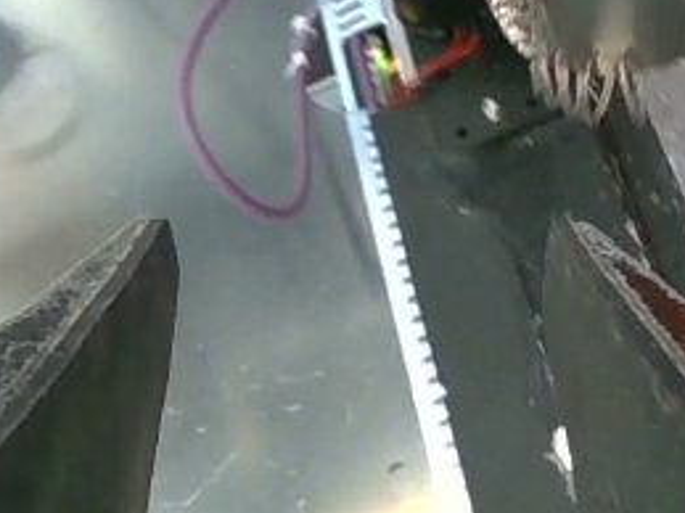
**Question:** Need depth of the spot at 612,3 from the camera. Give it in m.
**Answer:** About 0.179m.

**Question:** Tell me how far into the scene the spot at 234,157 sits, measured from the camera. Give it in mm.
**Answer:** About 672mm.

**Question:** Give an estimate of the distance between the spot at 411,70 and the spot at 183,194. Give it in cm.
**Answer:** About 15.7cm.

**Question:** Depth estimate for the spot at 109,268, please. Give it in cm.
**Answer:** About 12.7cm.

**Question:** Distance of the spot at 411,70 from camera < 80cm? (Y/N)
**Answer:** Y.

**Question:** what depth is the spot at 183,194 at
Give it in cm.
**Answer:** About 67.8cm.

